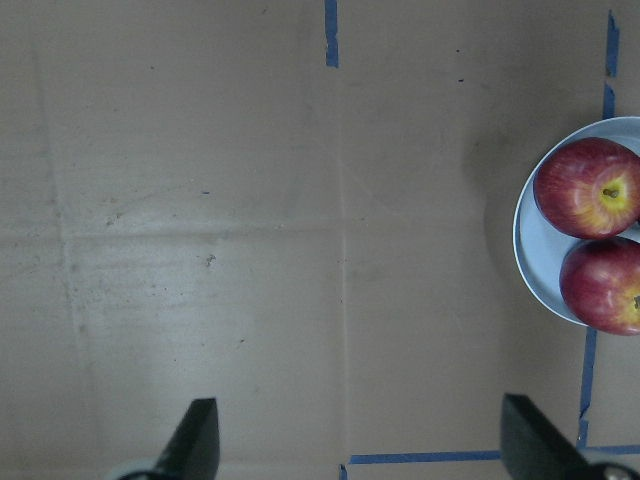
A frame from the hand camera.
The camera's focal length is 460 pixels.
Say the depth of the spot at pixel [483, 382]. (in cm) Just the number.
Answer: 44.3
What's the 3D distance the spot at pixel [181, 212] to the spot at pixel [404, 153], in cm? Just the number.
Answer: 20.2
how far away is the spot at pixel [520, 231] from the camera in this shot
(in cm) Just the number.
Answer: 40.5
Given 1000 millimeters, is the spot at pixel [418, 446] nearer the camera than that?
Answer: yes
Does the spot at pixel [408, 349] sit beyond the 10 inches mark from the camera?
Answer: yes
